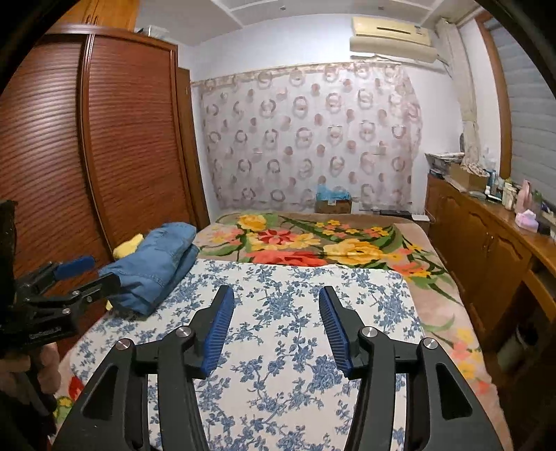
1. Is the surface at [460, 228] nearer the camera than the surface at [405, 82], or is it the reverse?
surface at [460, 228]
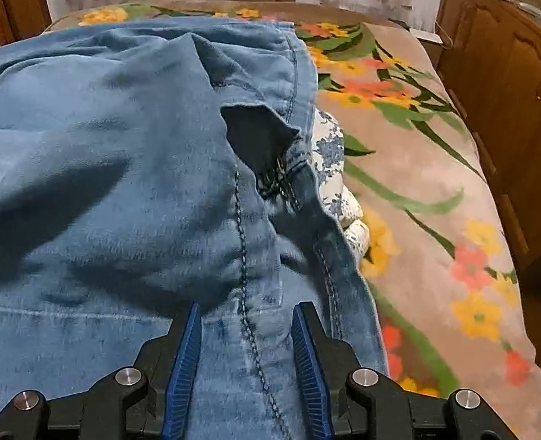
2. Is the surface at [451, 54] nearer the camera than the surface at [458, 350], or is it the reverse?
surface at [458, 350]
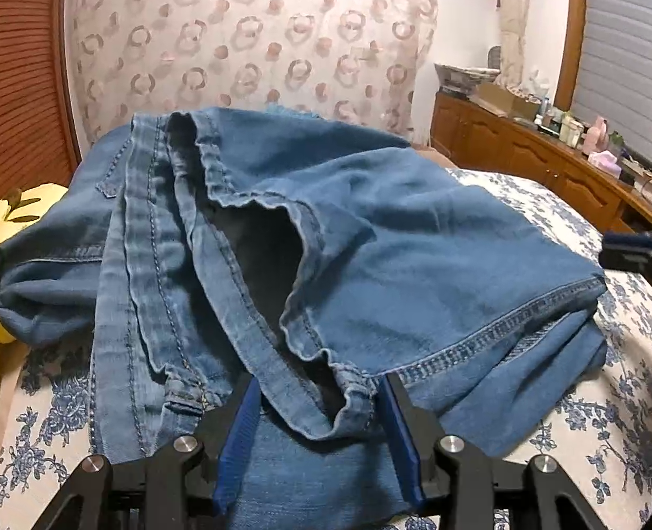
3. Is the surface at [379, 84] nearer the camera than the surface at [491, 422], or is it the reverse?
surface at [491, 422]
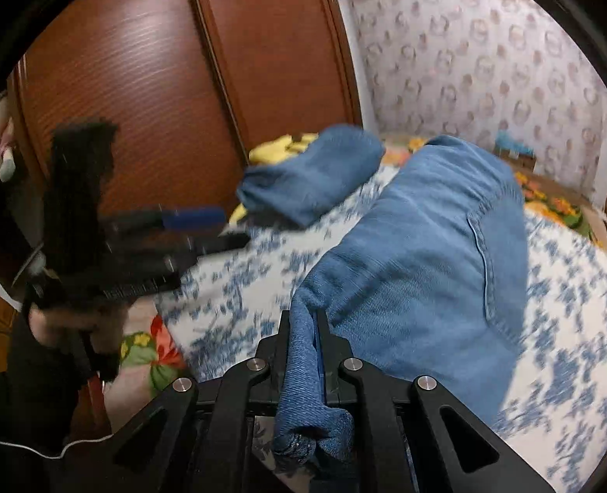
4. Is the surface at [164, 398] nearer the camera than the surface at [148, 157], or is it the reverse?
surface at [164, 398]
